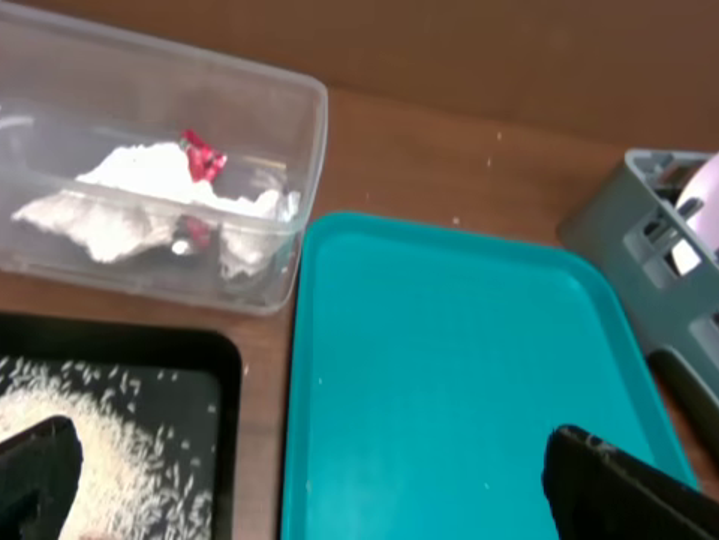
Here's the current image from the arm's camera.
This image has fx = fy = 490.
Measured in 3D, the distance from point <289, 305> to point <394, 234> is 5.1 inches.
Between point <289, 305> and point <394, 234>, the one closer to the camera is point <289, 305>.
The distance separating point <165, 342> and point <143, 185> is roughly 5.2 inches.
